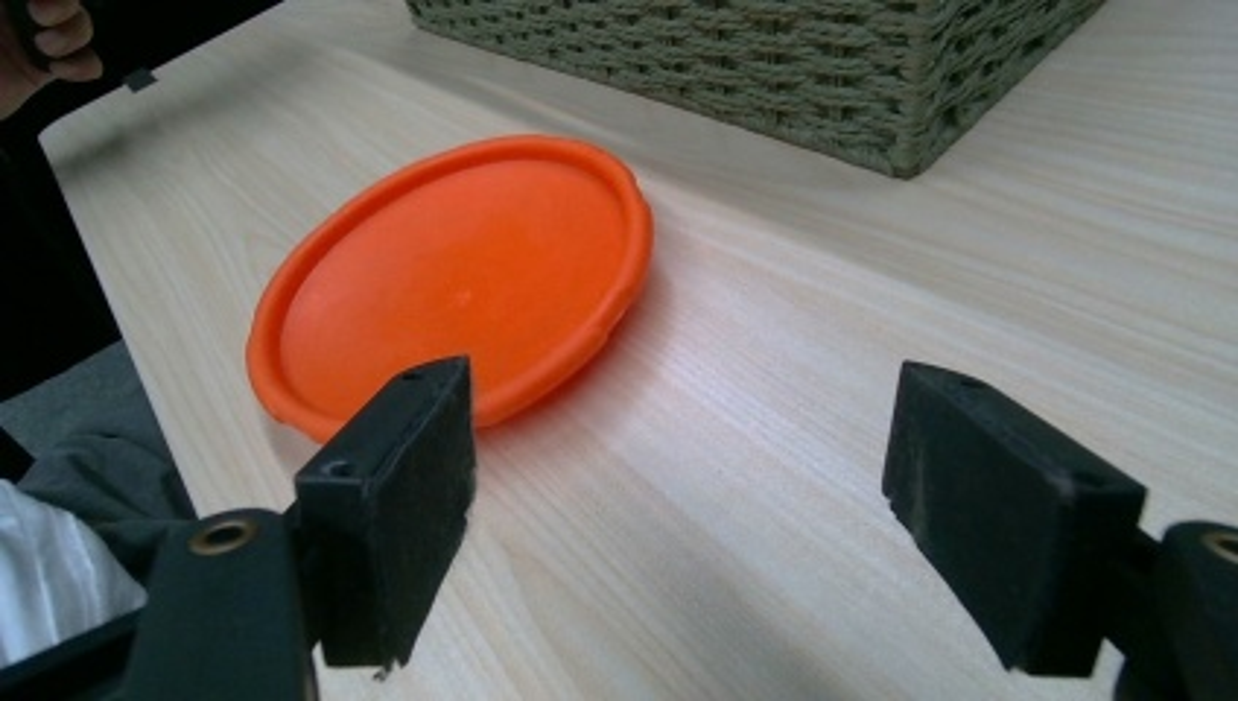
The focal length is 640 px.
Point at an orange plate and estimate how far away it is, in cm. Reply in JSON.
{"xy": [480, 261], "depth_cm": 24.5}
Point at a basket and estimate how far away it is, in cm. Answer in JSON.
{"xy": [862, 80], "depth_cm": 21.2}
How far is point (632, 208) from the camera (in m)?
0.218
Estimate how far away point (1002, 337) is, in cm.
17.5
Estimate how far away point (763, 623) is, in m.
0.144
